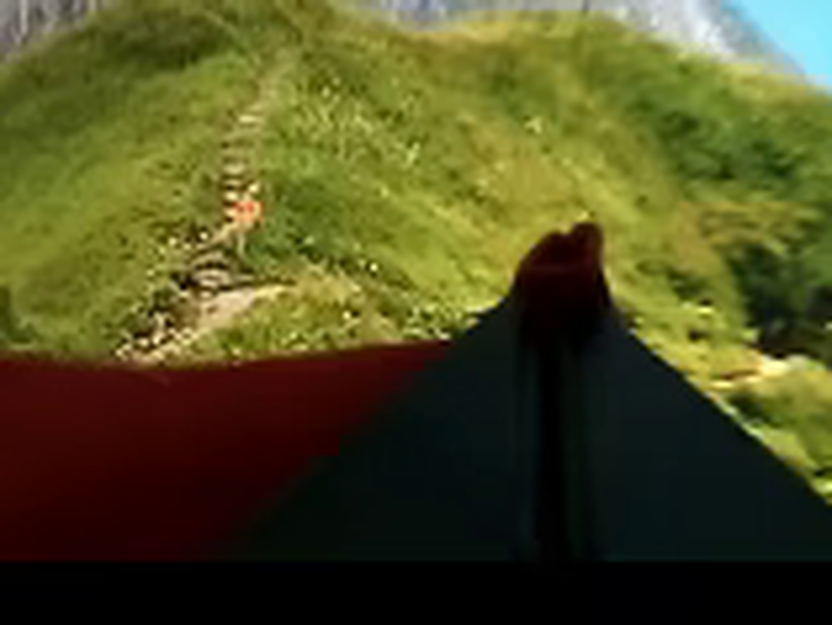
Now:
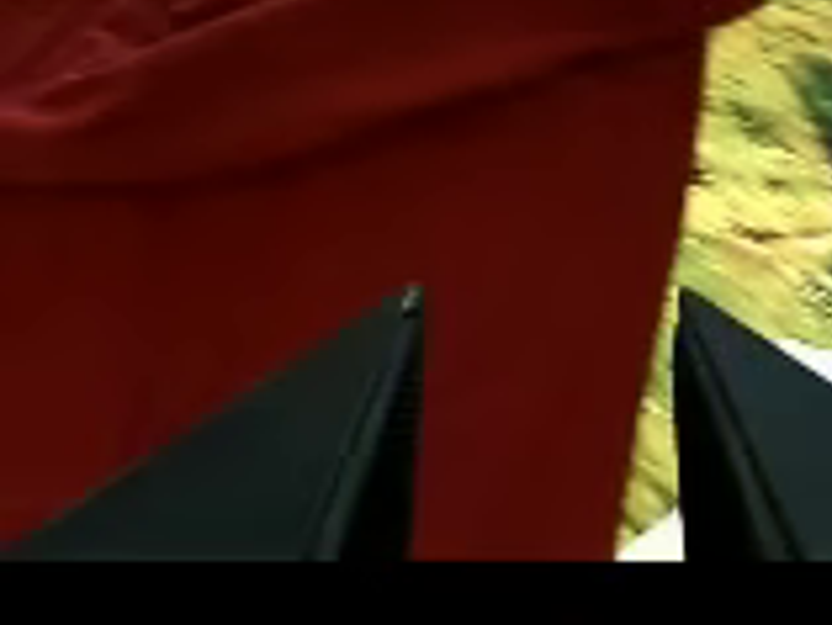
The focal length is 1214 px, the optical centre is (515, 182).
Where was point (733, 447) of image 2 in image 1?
on the gripper
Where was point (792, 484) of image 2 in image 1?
on the gripper
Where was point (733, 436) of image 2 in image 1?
on the gripper
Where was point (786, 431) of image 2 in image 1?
on the gripper
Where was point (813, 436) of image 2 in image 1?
on the gripper
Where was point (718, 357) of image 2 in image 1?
on the gripper
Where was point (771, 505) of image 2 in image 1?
on the gripper
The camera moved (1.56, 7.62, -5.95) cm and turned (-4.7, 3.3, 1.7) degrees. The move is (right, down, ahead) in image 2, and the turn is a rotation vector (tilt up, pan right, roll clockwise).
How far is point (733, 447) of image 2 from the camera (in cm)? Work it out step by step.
Same point in image 1: it moves with the camera, so can't triangulate
Depth ≈ 12.6 cm
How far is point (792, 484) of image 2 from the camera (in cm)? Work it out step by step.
Same point in image 1: it moves with the camera, so can't triangulate
Depth ≈ 11.3 cm
